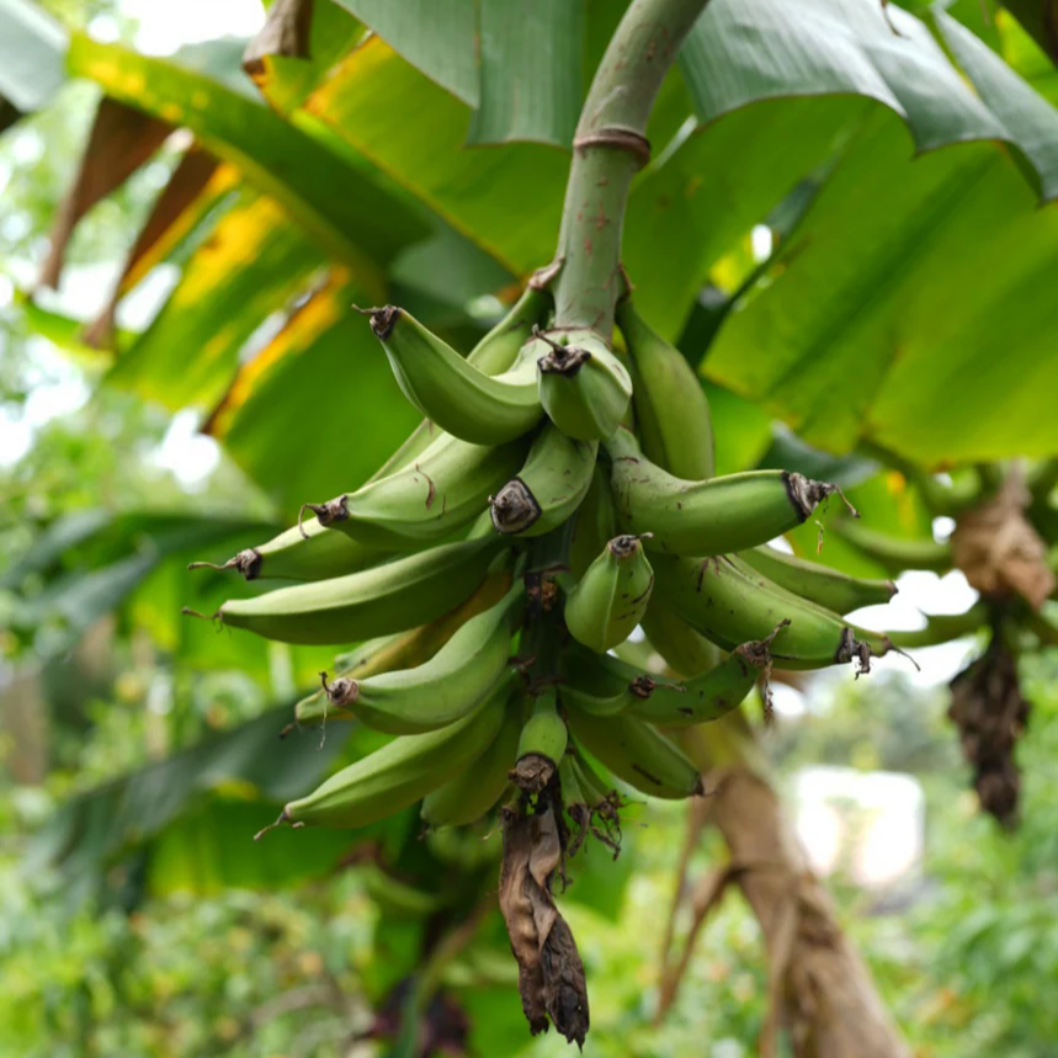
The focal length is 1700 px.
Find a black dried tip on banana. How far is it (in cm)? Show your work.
Position in the image: (235, 562)
Opposite edges: (187, 565), (260, 563)
Size in the image = √((260 − 187)² + (565 − 563)²) = 73 px
Physical size ≈ 3.7 cm
Depth = focal length × physical size ÷ size in the image = 1700 × 3.7 ÷ 73 = 86.2 cm
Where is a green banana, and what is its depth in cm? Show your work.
Position in the image: (366, 597)
Opposite edges: (218, 620), (492, 561)
Size in the image = √((492 − 218)² + (620 − 561)²) = 280 px
Physical size ≈ 15.0 cm
Depth = focal length × physical size ÷ size in the image = 1700 × 15.0 ÷ 280 = 91.1 cm
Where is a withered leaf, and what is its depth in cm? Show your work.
Position in the image: (542, 926)
Opposite edges: (520, 811), (569, 1040)
Size in the image = √((569 − 520)² + (1040 − 811)²) = 234 px
Physical size ≈ 11.0 cm
Depth = focal length × physical size ÷ size in the image = 1700 × 11.0 ÷ 234 = 79.9 cm
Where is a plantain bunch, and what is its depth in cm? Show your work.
Position in the image: (543, 596)
Opposite edges: (365, 824), (679, 356)
Size in the image = √((679 − 365)² + (824 − 356)²) = 564 px
Physical size ≈ 29.5 cm
Depth = focal length × physical size ÷ size in the image = 1700 × 29.5 ÷ 564 = 88.9 cm
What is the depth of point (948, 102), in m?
1.197
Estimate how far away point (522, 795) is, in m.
0.832
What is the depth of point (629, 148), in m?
0.933
